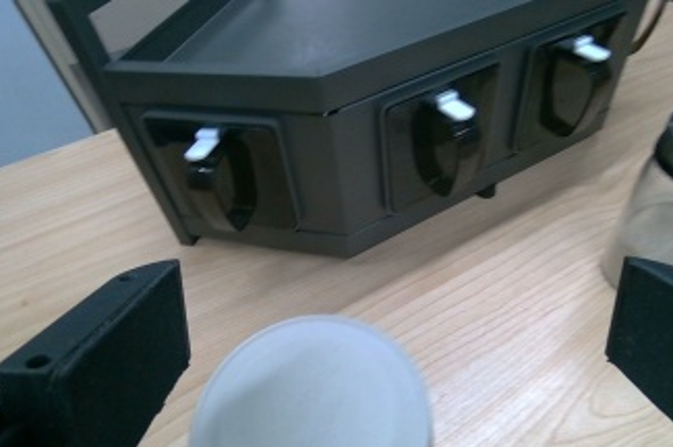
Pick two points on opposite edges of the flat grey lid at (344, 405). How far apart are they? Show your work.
Physical size ≈ 5.5 cm
Endpoints: (197, 405), (429, 405)
Size in pixels = 429 - 197 = 232 px
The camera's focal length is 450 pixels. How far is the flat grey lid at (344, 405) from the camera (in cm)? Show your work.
Depth = focal length × physical size / size in pixels = 450 × 5.5 / 232 = 10.7 cm
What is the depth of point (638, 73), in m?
0.43
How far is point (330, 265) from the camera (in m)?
0.30
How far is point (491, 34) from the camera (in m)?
0.25
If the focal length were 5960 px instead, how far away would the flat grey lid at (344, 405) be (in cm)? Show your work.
Depth = focal length × physical size / size in pixels = 5960 × 5.5 / 232 = 141.3 cm
